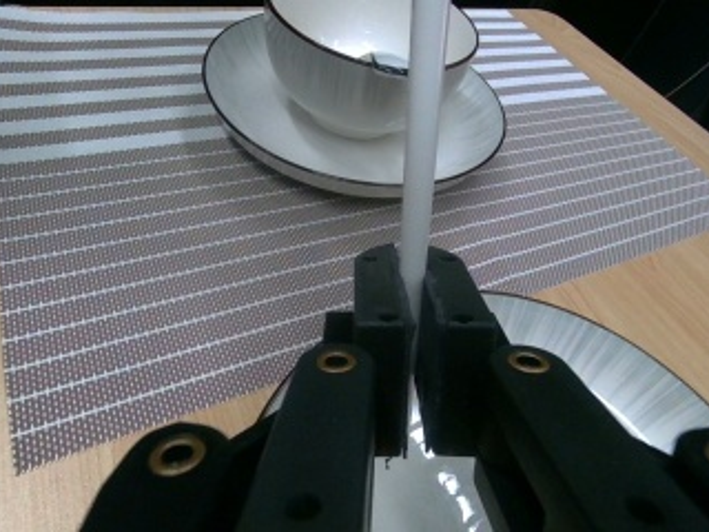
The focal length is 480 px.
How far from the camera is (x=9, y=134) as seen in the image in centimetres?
24.4

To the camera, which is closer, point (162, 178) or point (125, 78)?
point (162, 178)

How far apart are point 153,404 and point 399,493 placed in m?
0.093

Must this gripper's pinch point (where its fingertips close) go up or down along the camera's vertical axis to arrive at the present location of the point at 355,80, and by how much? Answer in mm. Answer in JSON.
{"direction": "up", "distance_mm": 92}

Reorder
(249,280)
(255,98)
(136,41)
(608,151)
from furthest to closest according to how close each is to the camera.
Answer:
(608,151) → (136,41) → (255,98) → (249,280)

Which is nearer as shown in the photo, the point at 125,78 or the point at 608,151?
the point at 125,78

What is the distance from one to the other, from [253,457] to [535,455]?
35 mm

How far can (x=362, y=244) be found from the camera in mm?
244

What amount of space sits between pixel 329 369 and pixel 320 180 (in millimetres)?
171

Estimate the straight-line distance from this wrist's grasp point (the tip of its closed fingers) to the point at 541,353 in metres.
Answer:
0.045

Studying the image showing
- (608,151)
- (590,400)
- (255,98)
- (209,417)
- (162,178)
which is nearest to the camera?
(590,400)

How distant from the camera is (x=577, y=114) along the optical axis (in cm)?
38.0

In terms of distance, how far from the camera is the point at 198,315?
0.659 feet

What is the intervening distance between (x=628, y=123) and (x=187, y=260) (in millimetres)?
363

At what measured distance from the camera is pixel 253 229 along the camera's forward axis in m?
0.237

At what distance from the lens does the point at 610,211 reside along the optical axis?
30.7cm

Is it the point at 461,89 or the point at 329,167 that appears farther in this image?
the point at 461,89

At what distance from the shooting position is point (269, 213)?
24.5 centimetres

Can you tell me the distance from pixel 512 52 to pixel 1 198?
0.403 m

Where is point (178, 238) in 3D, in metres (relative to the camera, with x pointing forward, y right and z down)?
(0.224, -0.082, -0.013)

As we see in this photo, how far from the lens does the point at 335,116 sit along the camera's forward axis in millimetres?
246

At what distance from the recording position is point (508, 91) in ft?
1.244

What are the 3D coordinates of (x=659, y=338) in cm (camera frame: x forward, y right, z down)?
(24.7, 15.7, 3.7)

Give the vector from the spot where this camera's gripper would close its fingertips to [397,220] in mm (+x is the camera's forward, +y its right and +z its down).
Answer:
(149, 14, -31)

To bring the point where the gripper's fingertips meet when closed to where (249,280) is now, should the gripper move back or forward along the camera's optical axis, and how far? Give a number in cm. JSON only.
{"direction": "forward", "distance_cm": 10.5}

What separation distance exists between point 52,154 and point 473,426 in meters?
0.250

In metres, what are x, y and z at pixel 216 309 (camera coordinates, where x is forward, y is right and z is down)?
(0.204, -0.059, 0.018)
